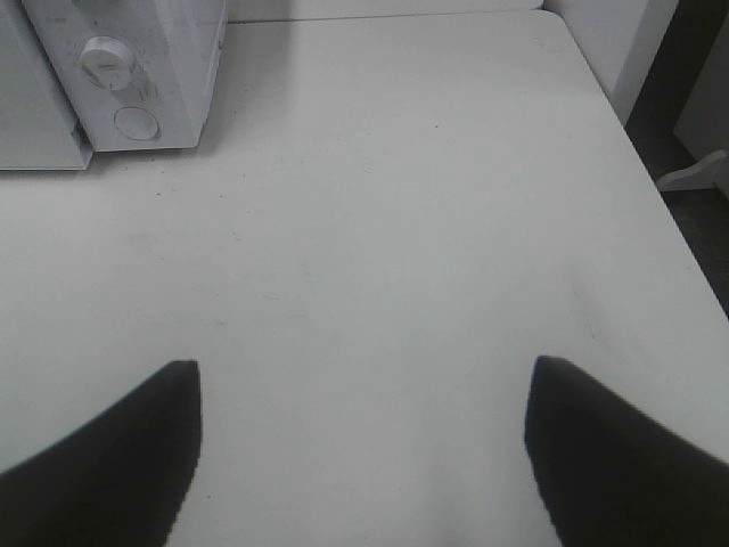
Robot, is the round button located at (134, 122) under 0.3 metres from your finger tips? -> no
